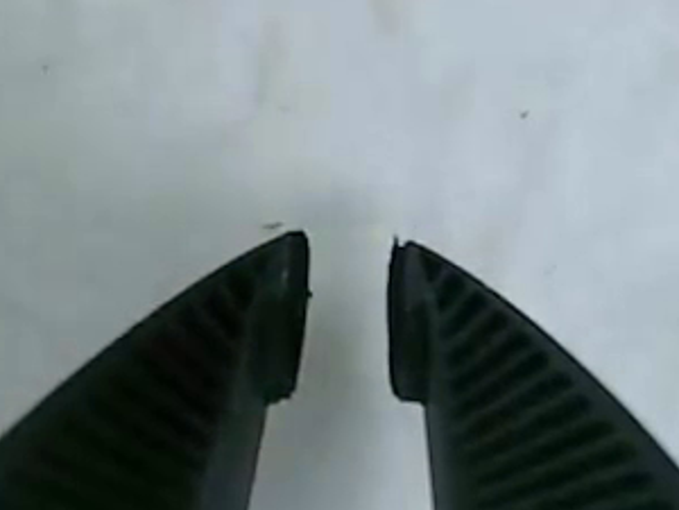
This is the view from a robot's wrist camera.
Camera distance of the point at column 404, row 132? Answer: 15.9 centimeters
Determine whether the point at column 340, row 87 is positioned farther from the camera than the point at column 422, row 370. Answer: yes
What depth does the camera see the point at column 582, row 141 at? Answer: 16.0 centimeters
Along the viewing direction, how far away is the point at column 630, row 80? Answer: 16.0 centimeters
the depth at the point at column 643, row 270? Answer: 16.0 centimeters
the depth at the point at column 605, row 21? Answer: 16.0 centimeters
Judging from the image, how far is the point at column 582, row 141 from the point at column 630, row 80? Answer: 1.3 centimeters
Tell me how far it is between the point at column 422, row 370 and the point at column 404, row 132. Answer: 5.2 centimeters
